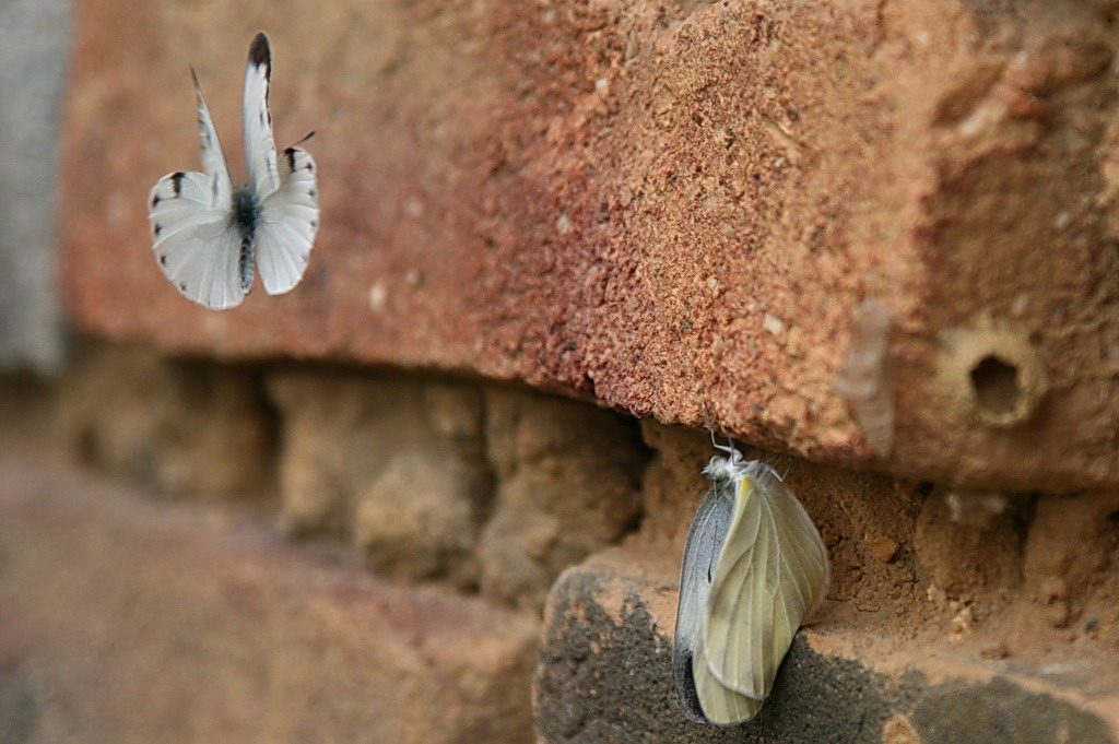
### Checking: how far is the white butterfly at (242, 213) from my camera right now, in centimetres? Format: JSON
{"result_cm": 20.5}

